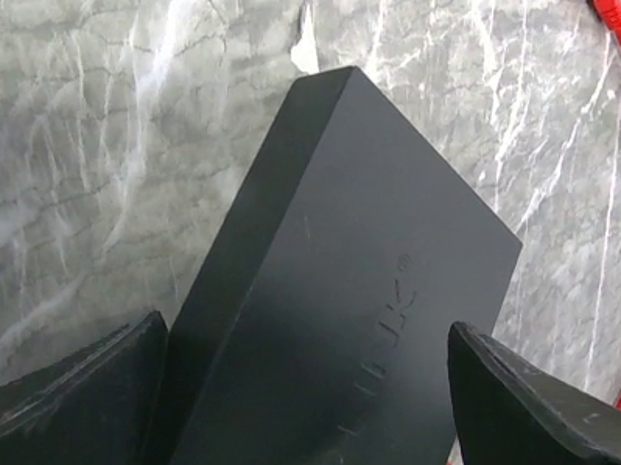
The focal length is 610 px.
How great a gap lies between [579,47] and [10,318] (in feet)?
0.886

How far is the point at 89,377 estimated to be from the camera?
10.5 cm

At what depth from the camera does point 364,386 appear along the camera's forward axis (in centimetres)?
16.4

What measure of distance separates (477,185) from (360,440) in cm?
11.9

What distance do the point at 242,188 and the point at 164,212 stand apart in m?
0.023

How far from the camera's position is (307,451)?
0.499 feet

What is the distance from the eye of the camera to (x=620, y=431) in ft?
0.260

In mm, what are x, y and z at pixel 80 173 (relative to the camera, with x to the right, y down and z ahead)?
(-53, -13, 142)

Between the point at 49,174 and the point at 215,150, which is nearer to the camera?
the point at 49,174

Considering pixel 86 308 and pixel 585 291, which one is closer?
pixel 86 308

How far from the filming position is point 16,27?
132 mm

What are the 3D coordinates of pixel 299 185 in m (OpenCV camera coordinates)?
(-0.003, -0.011, 0.148)

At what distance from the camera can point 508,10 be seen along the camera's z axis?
249mm

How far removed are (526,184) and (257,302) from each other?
0.546 ft

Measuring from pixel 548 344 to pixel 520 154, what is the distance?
9.2cm

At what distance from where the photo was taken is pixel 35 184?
13.5 cm

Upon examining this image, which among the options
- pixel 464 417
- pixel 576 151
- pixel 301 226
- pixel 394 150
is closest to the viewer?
pixel 464 417

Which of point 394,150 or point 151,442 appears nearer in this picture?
point 151,442

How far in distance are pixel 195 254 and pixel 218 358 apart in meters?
0.036

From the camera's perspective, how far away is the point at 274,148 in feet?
0.548

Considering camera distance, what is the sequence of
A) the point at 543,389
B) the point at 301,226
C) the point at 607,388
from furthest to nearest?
the point at 607,388 → the point at 301,226 → the point at 543,389

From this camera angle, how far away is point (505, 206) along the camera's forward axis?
254 mm

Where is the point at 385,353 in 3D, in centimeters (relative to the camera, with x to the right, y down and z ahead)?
(2.1, 3.4, 16.9)
